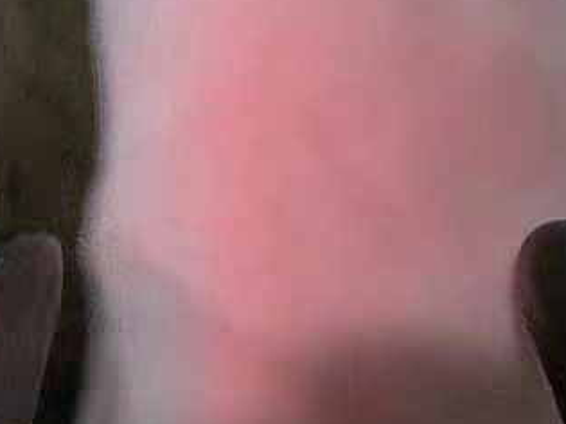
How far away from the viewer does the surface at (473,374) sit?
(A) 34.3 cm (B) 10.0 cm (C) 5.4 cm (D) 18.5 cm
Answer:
(B) 10.0 cm
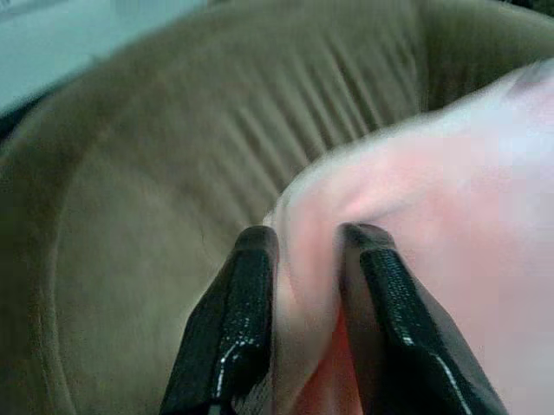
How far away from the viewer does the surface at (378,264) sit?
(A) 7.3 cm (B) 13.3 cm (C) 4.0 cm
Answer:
(A) 7.3 cm
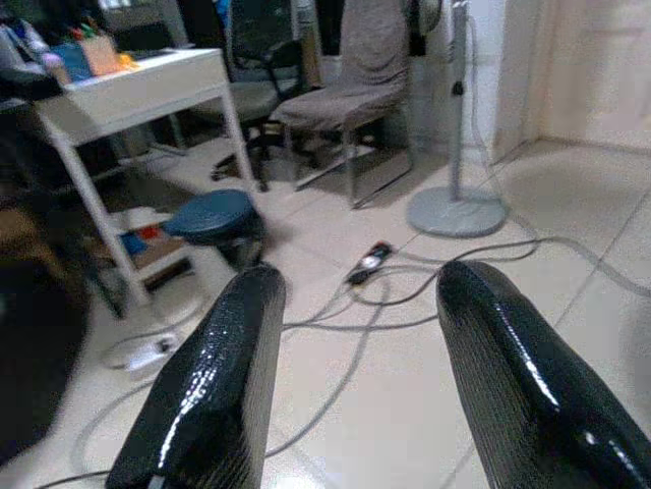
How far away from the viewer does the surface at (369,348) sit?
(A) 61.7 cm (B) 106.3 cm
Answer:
(B) 106.3 cm
